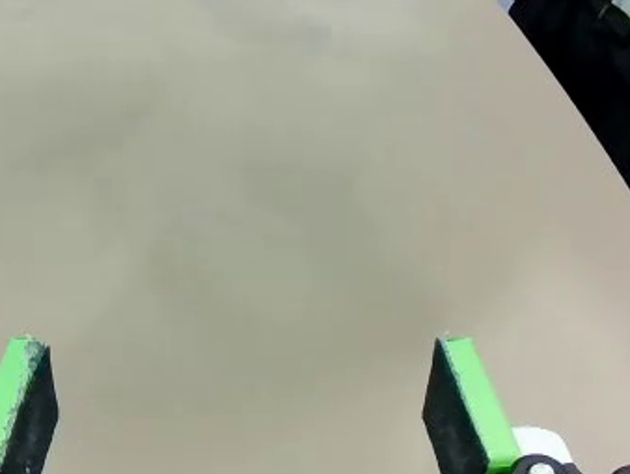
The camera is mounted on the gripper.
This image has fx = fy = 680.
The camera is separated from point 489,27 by 23.3 inches.
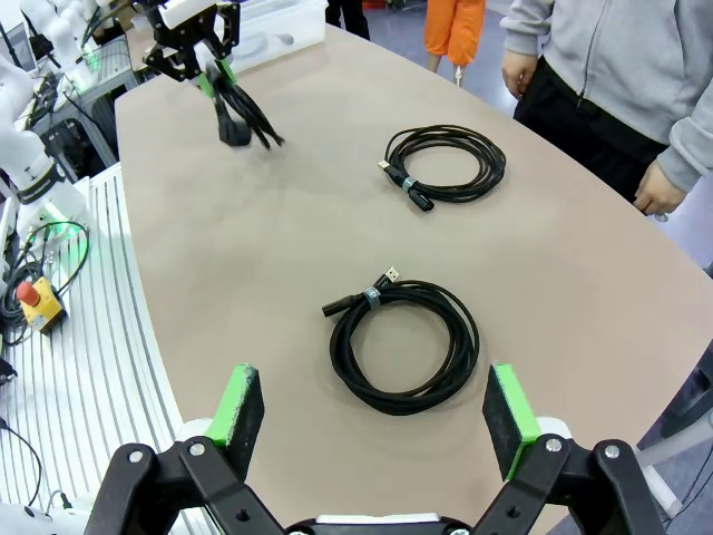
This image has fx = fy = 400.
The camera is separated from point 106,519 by 2.7 inches.
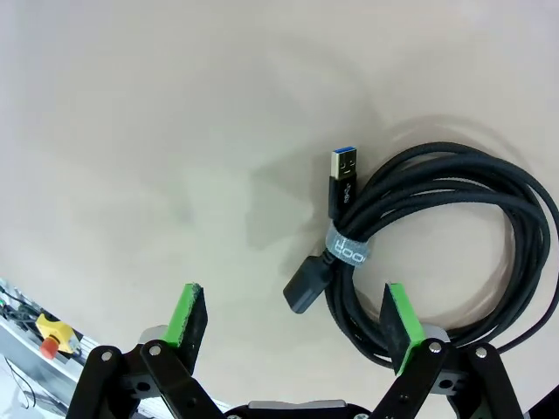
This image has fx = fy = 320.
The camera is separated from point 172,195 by 6.7 inches.
